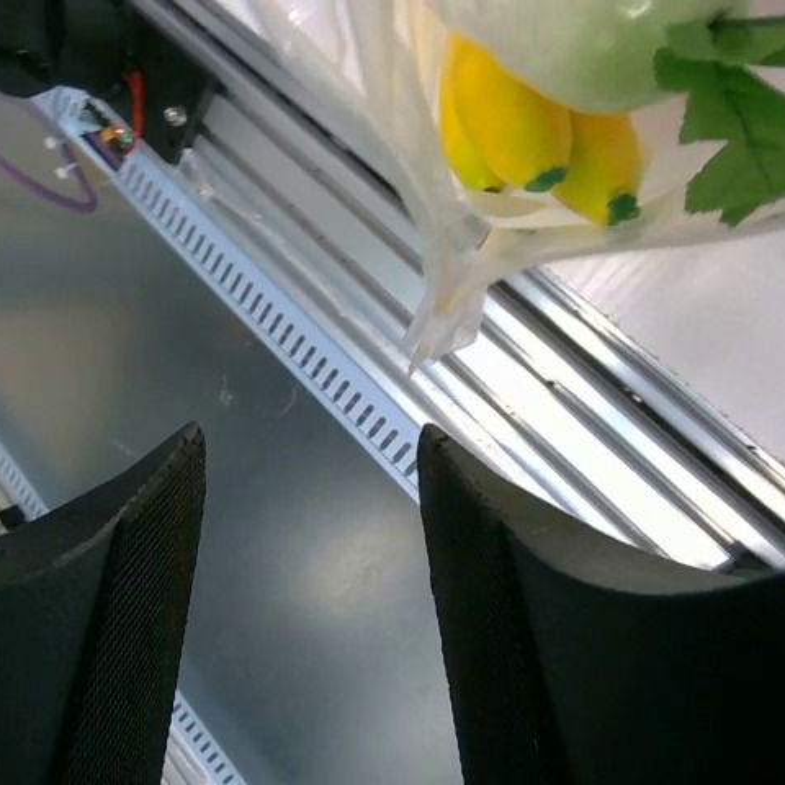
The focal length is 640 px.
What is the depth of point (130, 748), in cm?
9.0
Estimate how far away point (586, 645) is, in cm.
6.4
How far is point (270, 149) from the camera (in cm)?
42.1
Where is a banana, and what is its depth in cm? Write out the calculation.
Pixel: (517, 130)
Endpoints: (451, 85), (566, 166)
Span in pixels = sqrt((566 - 451)^2 + (166 - 85)^2) = 141 px
Real span ≈ 4.9 cm
Distance = focal length * real span / span in pixels = 640 * 4.9 / 141 = 22.2 cm
